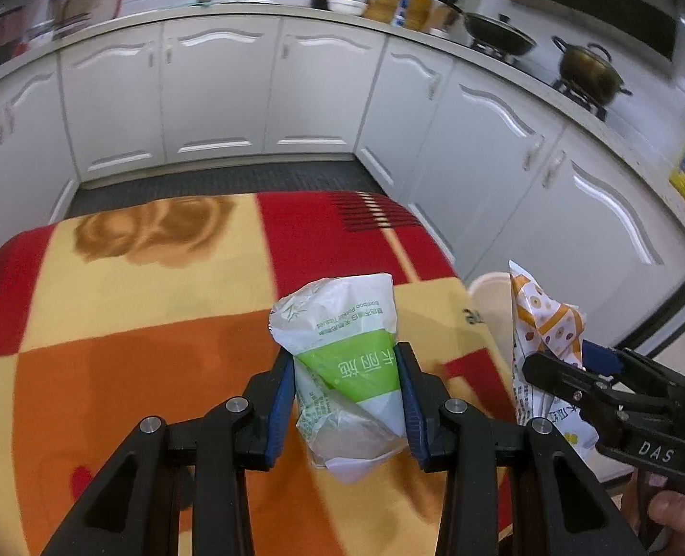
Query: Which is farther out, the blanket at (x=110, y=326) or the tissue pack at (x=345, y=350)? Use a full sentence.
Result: Between the tissue pack at (x=345, y=350) and the blanket at (x=110, y=326), the one that lies farther from the camera is the blanket.
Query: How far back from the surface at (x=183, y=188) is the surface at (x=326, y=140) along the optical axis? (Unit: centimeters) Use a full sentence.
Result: From the viewpoint, the surface at (x=326, y=140) is farther than the surface at (x=183, y=188) by approximately 23.9 cm.
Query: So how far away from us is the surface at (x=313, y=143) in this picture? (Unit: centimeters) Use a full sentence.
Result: The camera's distance to the surface at (x=313, y=143) comes out to 129.2 cm.
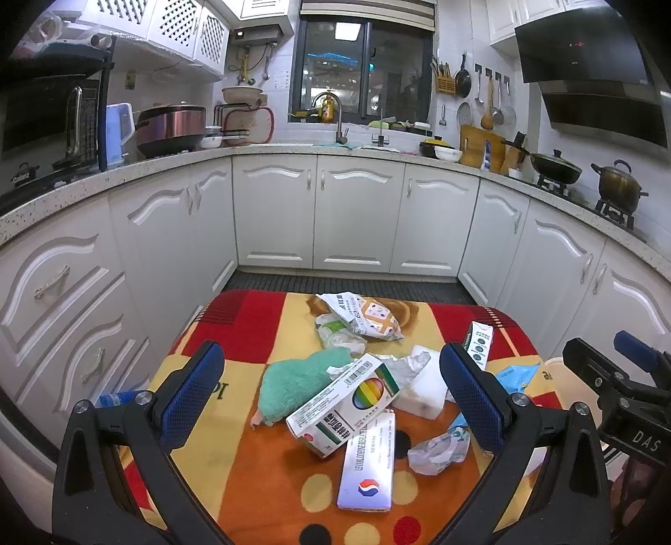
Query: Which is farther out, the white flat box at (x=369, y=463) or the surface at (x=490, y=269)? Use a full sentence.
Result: Between the surface at (x=490, y=269) and the white flat box at (x=369, y=463), the one that lies farther from the camera is the surface at (x=490, y=269).
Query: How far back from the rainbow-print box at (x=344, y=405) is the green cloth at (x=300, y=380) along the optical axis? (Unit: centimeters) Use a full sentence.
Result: From the viewpoint, the green cloth at (x=300, y=380) is farther than the rainbow-print box at (x=344, y=405) by approximately 4.7 cm.
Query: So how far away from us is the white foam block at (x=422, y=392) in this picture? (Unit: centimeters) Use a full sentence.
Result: The camera's distance to the white foam block at (x=422, y=392) comes out to 25.0 cm.
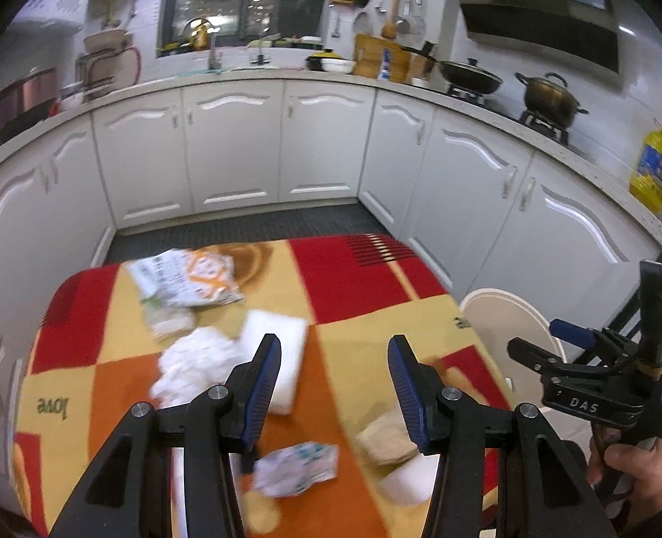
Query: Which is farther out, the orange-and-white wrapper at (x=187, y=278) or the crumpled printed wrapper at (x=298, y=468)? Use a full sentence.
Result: Between the crumpled printed wrapper at (x=298, y=468) and the orange-and-white wrapper at (x=187, y=278), the one that lies farther from the camera is the orange-and-white wrapper.
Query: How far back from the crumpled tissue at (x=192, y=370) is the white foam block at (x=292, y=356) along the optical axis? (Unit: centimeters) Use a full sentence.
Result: From the viewpoint, the white foam block at (x=292, y=356) is farther than the crumpled tissue at (x=192, y=370) by approximately 5.1 cm.
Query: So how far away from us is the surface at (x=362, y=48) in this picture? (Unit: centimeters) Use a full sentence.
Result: The camera's distance to the surface at (x=362, y=48) comes out to 113.9 cm.
